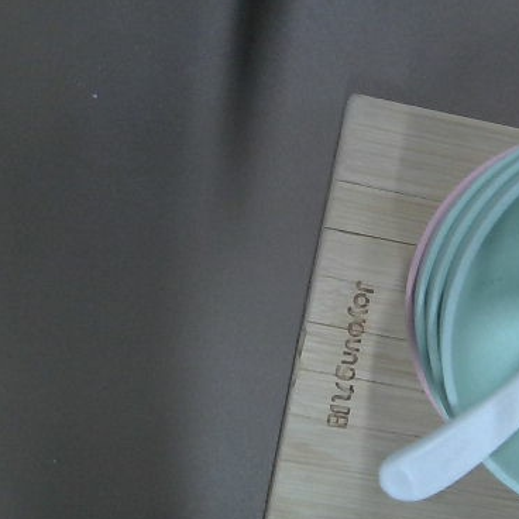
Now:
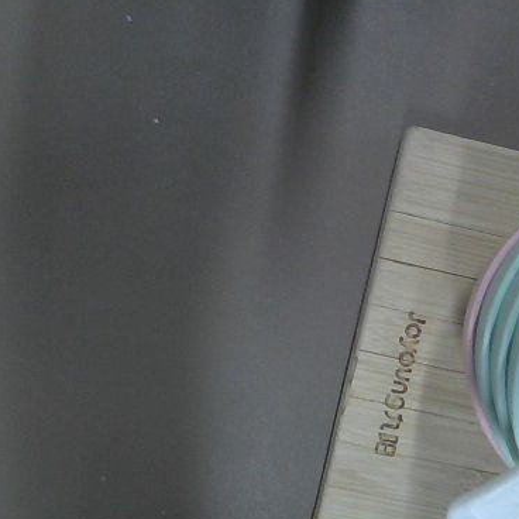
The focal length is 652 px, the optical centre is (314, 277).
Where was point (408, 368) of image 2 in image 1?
[357, 339]
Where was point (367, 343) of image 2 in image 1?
[315, 314]
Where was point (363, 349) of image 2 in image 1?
[311, 320]
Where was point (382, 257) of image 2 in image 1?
[328, 227]
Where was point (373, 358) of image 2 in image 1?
[322, 330]
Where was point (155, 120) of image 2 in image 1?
[94, 95]
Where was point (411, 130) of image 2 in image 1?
[353, 98]
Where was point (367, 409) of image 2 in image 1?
[318, 381]
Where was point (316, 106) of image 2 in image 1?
[258, 77]
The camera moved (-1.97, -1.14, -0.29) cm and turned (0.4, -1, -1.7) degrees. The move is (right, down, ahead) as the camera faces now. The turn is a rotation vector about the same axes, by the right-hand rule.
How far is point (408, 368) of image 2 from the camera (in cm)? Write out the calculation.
Match in image 1: (357, 339)
Lens distortion: small
Corrected for the turn = (357, 339) rotated by (-0.4, 1, 1.7) degrees = (367, 345)
Shift in x = 367 - 408 = -41 px
Pixels from centre = 367 - 314 = 53 px
Depth = (focal length * move right - pixels from centre * move ahead) / shift = (652 * (-1.97) - 53 * (-0.29)) / (-41) = (-1284.44 - (-15.37)) / (-41) = -1269.07 / (-41) = 31.0 cm
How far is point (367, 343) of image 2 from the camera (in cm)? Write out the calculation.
Match in image 1: (315, 314)
Lens distortion: small
Corrected for the turn = (315, 314) rotated by (-0.4, 1, 1.7) degrees = (325, 319)
Shift in x = 325 - 367 = -42 px
Pixels from centre = 325 - 314 = 11 px
Depth = (focal length * move right - pixels from centre * move ahead) / shift = (652 * (-1.97) - 11 * (-0.29)) / (-42) = (-1284.44 - (-3.19)) / (-42) = -1281.25 / (-42) = 30.5 cm
